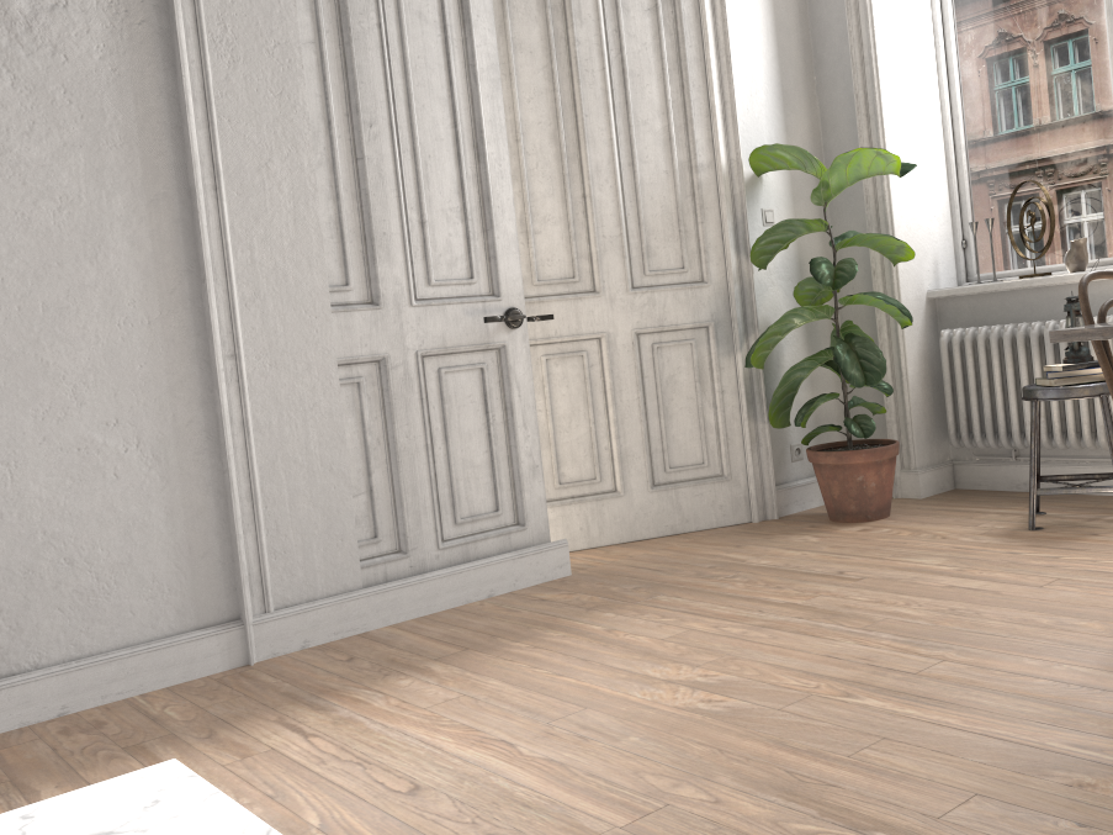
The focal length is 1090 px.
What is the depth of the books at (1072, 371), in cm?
413.7
